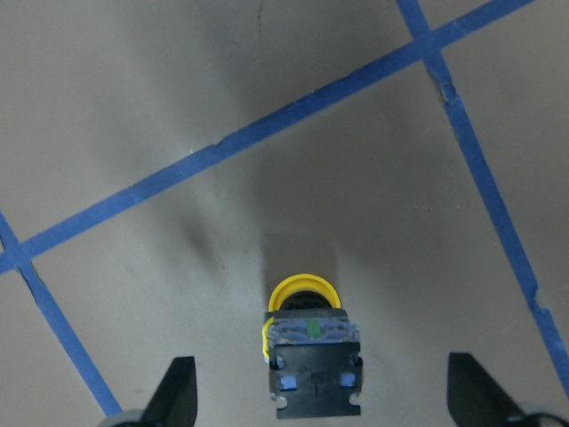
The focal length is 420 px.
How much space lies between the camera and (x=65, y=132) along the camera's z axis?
0.22 metres

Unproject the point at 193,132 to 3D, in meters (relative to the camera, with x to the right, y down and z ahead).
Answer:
(-0.051, -0.042, 0.217)

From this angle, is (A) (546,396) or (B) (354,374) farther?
(A) (546,396)

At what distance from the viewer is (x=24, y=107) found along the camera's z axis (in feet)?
0.70

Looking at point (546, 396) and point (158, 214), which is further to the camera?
point (546, 396)

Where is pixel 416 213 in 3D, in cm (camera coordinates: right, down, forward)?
(6.8, 0.0, 22.5)

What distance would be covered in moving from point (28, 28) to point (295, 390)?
21.4 cm

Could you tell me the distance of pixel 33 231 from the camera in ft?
0.74

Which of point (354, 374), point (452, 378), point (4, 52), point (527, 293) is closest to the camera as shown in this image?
point (452, 378)

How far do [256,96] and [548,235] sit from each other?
0.576 ft

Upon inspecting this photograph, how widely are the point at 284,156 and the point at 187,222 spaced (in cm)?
6.4

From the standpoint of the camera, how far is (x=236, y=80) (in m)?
0.21

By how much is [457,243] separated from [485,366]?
0.08 m

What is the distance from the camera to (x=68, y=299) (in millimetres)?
231

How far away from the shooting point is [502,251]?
0.23 m

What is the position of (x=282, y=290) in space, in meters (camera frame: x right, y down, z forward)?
(-0.005, 0.043, 0.229)

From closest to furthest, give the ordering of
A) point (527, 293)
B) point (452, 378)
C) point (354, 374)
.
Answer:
point (452, 378)
point (354, 374)
point (527, 293)

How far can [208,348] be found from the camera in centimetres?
23.7

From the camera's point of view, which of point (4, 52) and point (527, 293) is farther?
point (527, 293)

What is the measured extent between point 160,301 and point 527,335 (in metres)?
0.21

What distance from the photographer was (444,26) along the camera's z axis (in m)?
0.21

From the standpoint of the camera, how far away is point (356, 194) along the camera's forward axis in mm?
223

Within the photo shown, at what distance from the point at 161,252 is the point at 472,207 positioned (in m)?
0.17
